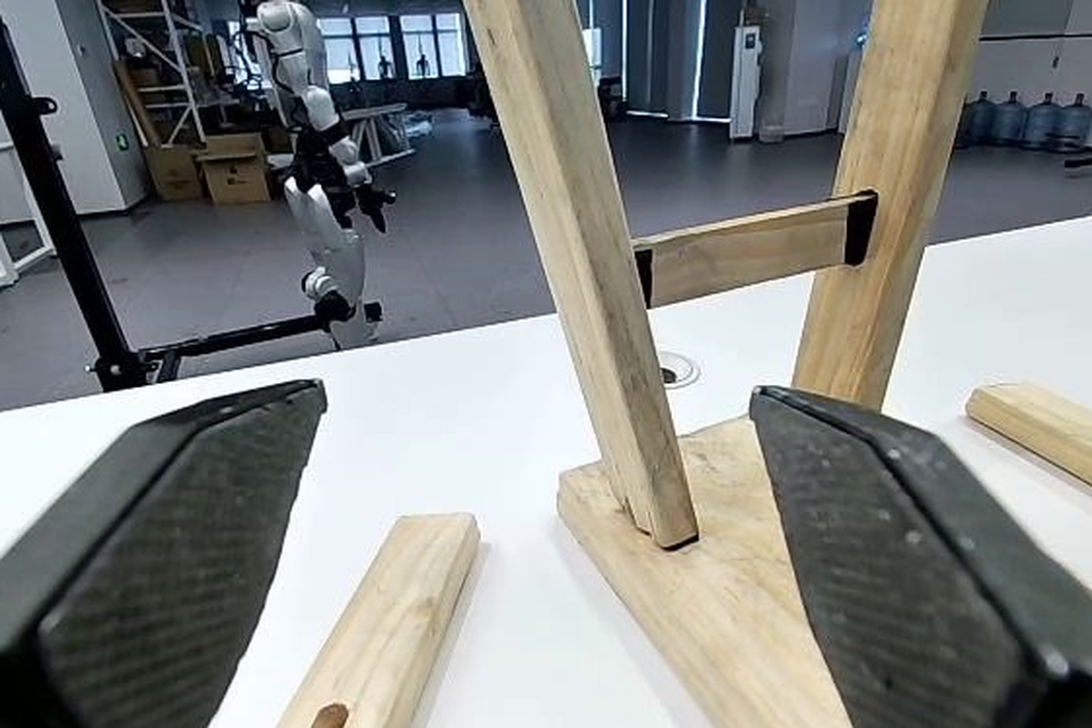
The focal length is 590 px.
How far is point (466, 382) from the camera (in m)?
0.42
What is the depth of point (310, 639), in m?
0.24
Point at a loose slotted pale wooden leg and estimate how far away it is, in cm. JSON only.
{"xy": [366, 664], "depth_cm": 20.1}
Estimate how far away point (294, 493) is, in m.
0.09
